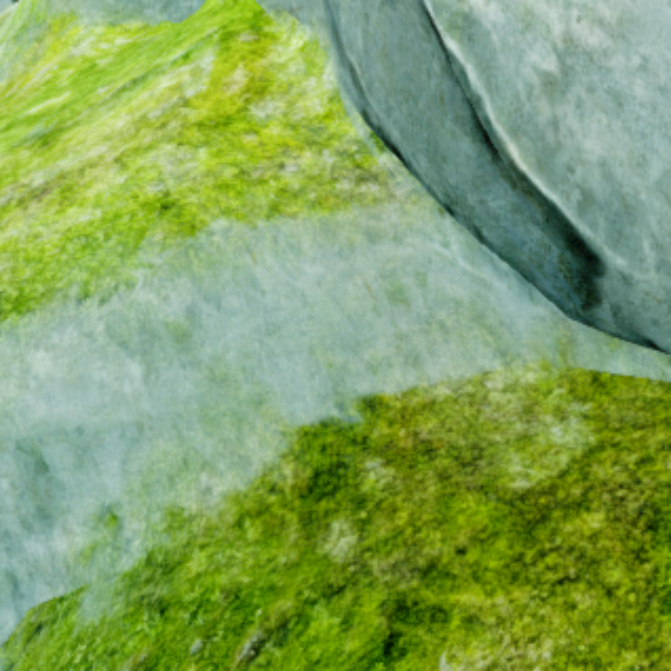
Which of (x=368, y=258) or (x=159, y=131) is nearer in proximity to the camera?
(x=368, y=258)

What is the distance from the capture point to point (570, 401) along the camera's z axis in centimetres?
190

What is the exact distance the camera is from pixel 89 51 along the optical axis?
4376 mm

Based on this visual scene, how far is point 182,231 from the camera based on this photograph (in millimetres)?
2069

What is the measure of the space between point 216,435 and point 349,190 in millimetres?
838

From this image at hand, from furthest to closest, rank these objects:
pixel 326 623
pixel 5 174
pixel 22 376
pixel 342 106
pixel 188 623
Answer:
pixel 5 174
pixel 342 106
pixel 22 376
pixel 188 623
pixel 326 623

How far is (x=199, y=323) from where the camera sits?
1965 millimetres

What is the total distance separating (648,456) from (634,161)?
2.39 ft

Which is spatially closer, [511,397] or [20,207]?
[511,397]

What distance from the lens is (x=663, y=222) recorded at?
1642mm

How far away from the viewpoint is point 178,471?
1952 mm

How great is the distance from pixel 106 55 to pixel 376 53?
272 cm

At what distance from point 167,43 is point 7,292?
1889mm

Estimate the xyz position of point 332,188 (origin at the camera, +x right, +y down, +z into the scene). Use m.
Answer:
(-0.01, -0.48, 2.15)

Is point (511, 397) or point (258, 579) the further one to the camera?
point (511, 397)

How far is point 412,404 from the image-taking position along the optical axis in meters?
2.02

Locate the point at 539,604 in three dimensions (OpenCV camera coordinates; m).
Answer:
(0.43, 0.54, 1.49)

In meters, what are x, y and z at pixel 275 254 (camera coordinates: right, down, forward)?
(-0.17, -0.26, 2.03)

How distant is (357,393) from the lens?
6.71ft

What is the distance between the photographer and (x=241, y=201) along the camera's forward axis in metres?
2.13

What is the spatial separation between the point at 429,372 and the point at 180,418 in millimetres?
716

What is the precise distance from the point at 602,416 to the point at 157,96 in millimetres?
2113

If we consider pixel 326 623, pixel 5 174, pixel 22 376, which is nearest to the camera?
pixel 326 623
